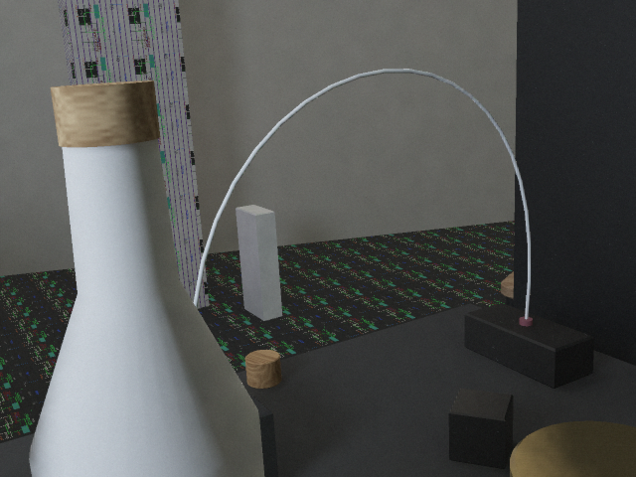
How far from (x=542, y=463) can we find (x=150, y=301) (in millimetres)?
167

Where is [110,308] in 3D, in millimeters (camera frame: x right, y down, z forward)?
(-62, 21, 212)

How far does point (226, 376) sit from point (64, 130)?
92 mm

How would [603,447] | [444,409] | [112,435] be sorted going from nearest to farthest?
1. [112,435]
2. [603,447]
3. [444,409]

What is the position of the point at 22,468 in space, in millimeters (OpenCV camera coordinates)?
(-236, 184, 565)

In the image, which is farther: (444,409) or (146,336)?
(444,409)

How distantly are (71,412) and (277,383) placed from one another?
1.573 ft

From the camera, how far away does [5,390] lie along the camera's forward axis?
218.7 centimetres

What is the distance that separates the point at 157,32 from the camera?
251.6 cm

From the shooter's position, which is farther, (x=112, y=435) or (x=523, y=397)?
(x=523, y=397)

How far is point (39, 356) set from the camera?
2.432 metres

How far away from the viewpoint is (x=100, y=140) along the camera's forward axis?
201 millimetres

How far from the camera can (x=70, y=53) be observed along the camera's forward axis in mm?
2414

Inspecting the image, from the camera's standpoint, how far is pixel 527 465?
277 millimetres

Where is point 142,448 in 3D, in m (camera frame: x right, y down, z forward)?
(-0.051, 0.061, 0.206)

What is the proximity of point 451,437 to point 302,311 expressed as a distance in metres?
2.185

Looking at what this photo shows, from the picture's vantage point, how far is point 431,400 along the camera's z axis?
0.634 metres

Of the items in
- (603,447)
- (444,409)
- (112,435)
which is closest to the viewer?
(112,435)

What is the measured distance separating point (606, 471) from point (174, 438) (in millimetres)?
167

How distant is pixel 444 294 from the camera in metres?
2.803

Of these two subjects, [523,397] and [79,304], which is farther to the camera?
[523,397]

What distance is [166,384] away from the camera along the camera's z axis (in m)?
0.212

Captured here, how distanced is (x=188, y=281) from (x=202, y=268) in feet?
7.568
